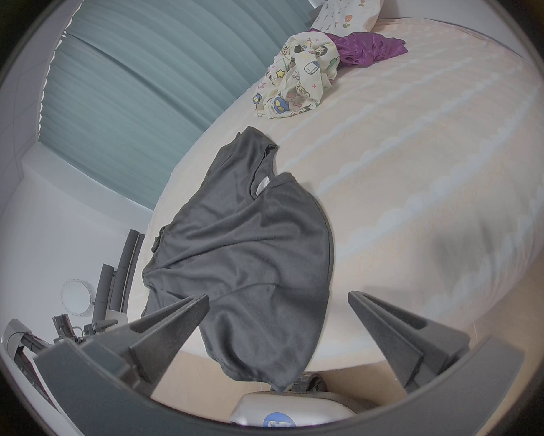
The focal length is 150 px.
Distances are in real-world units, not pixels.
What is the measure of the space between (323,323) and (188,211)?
1.445ft

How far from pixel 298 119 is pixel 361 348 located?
34.9 centimetres

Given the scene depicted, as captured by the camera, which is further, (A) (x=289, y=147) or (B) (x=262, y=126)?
(B) (x=262, y=126)

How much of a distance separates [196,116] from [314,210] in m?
1.79

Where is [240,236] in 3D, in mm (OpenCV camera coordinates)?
(-44, 26, 211)

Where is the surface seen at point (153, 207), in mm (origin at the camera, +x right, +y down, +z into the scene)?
(-2042, -188, 2217)

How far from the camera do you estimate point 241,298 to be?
163 millimetres

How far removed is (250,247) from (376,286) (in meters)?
0.14

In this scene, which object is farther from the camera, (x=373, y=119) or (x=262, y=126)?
(x=262, y=126)

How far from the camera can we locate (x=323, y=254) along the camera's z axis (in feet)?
0.43

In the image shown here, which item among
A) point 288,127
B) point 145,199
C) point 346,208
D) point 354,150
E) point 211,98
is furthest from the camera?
point 145,199

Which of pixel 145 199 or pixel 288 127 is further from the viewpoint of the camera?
pixel 145 199

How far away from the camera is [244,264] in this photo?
186 mm

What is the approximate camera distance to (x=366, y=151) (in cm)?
15.0

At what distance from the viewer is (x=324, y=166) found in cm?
18.2

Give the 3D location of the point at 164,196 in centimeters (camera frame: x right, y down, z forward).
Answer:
(-81.2, -16.2, 100.2)

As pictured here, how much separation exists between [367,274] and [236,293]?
0.468 feet

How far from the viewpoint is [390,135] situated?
0.447ft

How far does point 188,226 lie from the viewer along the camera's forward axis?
1.201 feet

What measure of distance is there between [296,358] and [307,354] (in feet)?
0.04

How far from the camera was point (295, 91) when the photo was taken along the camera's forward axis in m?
0.27

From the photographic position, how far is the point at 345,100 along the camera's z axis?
0.21 meters

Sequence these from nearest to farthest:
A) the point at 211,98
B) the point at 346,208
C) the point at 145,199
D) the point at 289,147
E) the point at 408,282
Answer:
the point at 408,282, the point at 346,208, the point at 289,147, the point at 211,98, the point at 145,199
